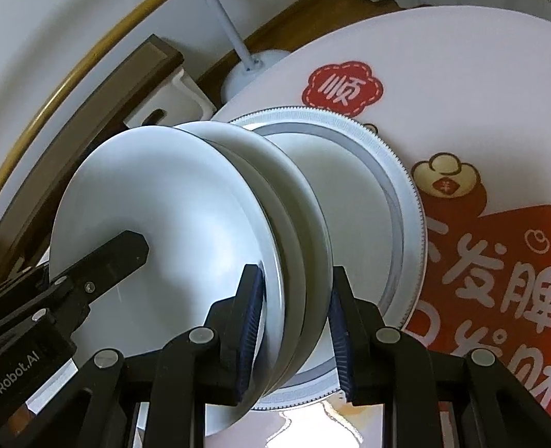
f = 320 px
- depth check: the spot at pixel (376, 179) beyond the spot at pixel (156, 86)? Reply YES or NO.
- NO
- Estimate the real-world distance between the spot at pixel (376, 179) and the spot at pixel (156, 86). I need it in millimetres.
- Roughly 1007 millimeters.
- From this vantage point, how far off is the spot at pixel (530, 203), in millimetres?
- 163 millimeters, roughly.
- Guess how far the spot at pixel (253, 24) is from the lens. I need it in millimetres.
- 1336 millimeters or so.
